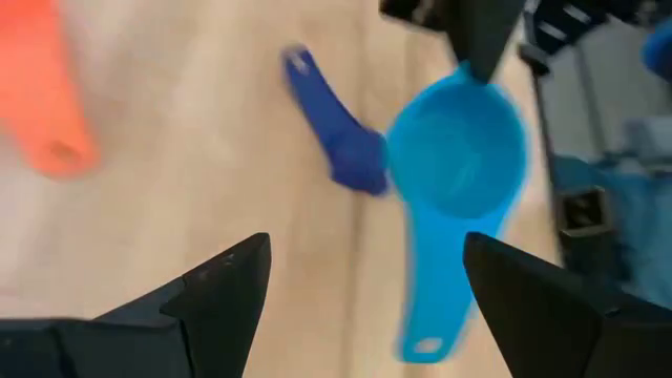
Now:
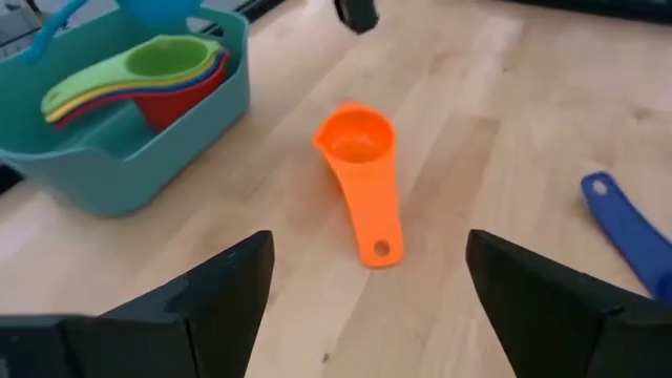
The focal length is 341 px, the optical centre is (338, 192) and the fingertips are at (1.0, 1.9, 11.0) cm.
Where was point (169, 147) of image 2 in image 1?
out of view
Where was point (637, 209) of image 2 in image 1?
[329, 86]
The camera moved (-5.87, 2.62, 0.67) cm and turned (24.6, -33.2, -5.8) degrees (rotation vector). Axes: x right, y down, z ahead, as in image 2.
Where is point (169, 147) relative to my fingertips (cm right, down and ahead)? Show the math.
Same point in image 1: out of view, so can't triangulate
Depth by eye ≈ 25.3 cm
Right of the camera = (x − centre x) × depth ÷ focal length = (169 − 338) × 25.3 ÷ 341 = -12.5 cm
Down from the camera = (y − centre y) × depth ÷ focal length = (147 − 192) × 25.3 ÷ 341 = -3.3 cm
From the fingertips = (right, down, depth) − fingertips = (-12.5, -3.3, 25.3) − (1.0, 1.9, 11.0) = (-13.5, -5.2, 14.3) cm
Is that point where the fingertips would close? no
